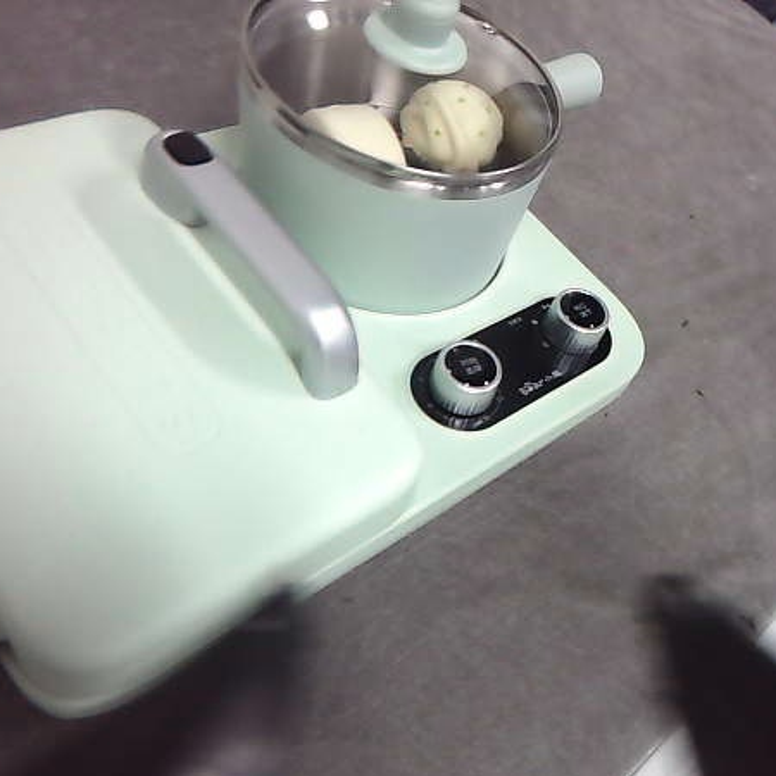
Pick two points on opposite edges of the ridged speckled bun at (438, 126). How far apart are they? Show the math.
Actual span ≈ 5.4 cm
Opposite edges: (400, 126), (502, 126)
Span in the image = 502 − 400 = 102 px
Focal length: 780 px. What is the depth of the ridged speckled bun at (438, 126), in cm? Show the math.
Distance from the camera = focal length × actual span / span in the image = 780 × 5.4 / 102 = 41.3 cm
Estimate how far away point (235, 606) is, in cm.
28.5
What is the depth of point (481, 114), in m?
0.416
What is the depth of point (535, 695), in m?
0.379
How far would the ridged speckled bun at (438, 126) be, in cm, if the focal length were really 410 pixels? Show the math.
Distance from the camera = focal length × actual span / span in the image = 410 × 5.4 / 102 = 21.7 cm
